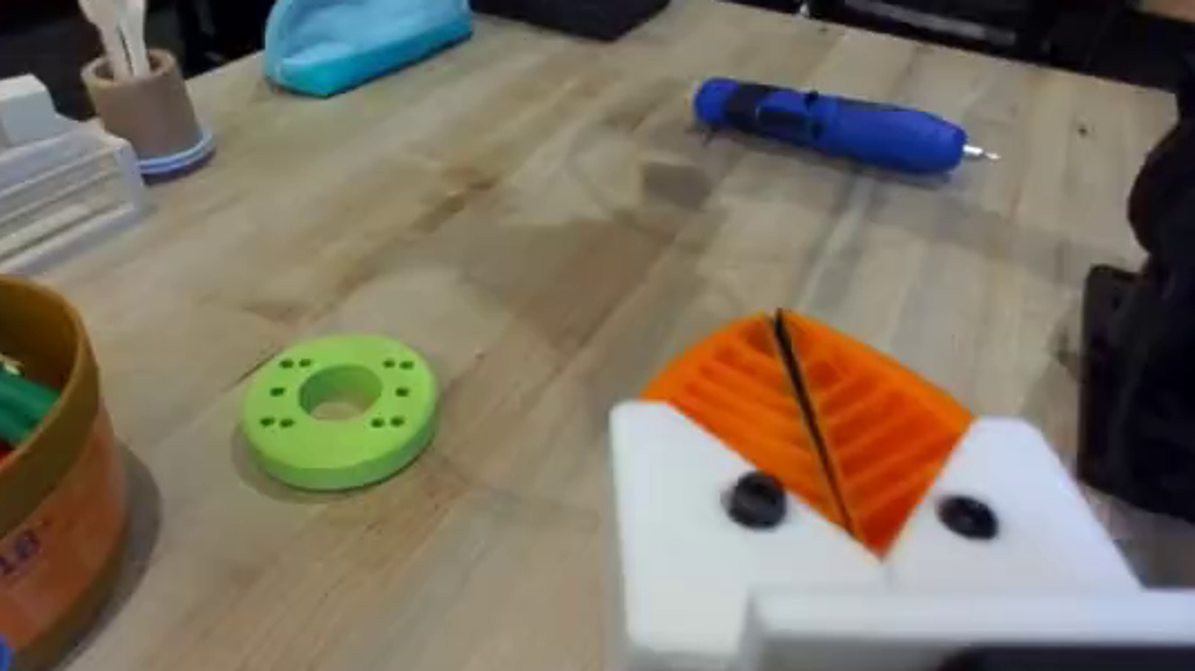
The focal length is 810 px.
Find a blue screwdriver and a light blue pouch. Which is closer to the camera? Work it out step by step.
Blue screwdriver: pixel (897, 139), depth ≈ 59.7 cm
Light blue pouch: pixel (371, 7), depth ≈ 69.7 cm
Comparison: 59.7 < 69.7
Closer: blue screwdriver
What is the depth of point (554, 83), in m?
0.72
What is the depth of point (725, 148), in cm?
63.9
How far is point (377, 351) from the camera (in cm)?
40.0
